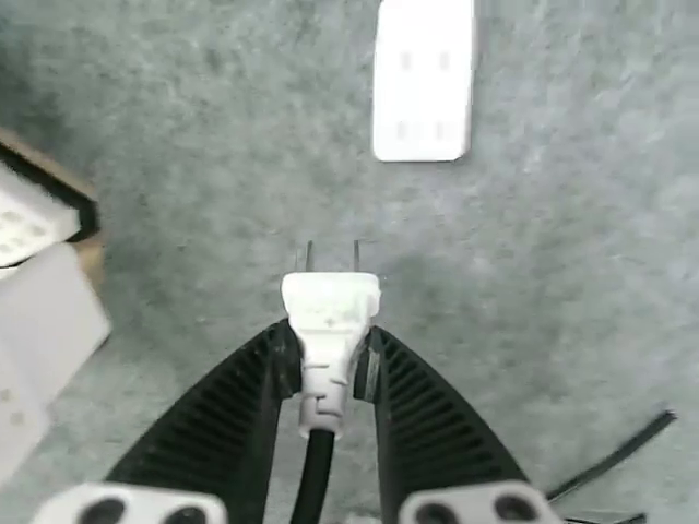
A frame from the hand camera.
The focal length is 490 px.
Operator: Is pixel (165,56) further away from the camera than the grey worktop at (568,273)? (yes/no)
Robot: no
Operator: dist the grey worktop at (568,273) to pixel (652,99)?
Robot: 7.2 cm
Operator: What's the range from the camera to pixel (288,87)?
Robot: 17.7 cm
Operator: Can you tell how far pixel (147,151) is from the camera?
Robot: 18.8 cm
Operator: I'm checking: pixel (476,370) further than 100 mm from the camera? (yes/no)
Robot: yes
